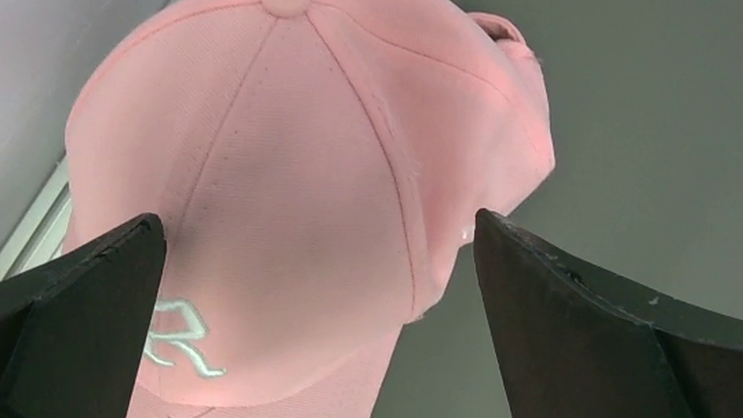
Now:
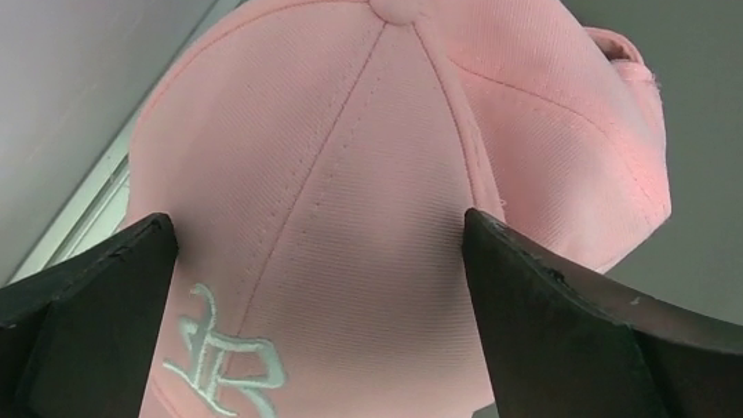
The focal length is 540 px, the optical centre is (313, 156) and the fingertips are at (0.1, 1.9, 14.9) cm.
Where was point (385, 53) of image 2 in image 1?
[277, 44]
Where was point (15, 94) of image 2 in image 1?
out of view
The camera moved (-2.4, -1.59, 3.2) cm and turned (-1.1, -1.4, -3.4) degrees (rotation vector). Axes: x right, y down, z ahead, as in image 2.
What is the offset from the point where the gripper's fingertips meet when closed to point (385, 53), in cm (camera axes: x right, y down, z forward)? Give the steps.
In image 1: (277, 44)
Lens distortion: small
Corrected for the turn = (277, 44) rotated by (1.1, 1.4, 3.4) degrees = (297, 32)
Disparity in x = 297 − 385 = -88 px
Pixels from centre = 297 − 313 = -16 px
Depth = (focal length × move right − pixels from centre × move ahead) / disparity = (540 × (-2.4) − (-16) × 3.2) / (-88) = (-1296 − (-51.2)) / (-88) = -1244.8 / (-88) = 14.1 cm
Right of the camera = (x − centre x) × depth / focal length = (385 − 313) × 14.1 / 540 = 1.9 cm
Down from the camera = (y − centre y) × depth / focal length = (53 − 156) × 14.1 / 540 = -2.7 cm
From the fingertips = (right, down, depth) − fingertips = (1.9, -2.7, 14.1) − (0.1, 1.9, 14.9) = (1.8, -4.6, -0.8) cm
Would the fingertips close on that exact spot? no
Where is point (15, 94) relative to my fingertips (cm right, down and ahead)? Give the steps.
In image 1: out of view, so can't triangulate
Depth ≈ 19.9 cm
Right of the camera = (x − centre x) × depth / focal length = (15 − 313) × 19.9 / 540 = -11.0 cm
Down from the camera = (y − centre y) × depth / focal length = (94 − 156) × 19.9 / 540 = -2.3 cm
From the fingertips = (right, down, depth) − fingertips = (-11.0, -2.3, 19.9) − (0.1, 1.9, 14.9) = (-11.1, -4.2, 5.0) cm
Would the fingertips close on that exact spot? no
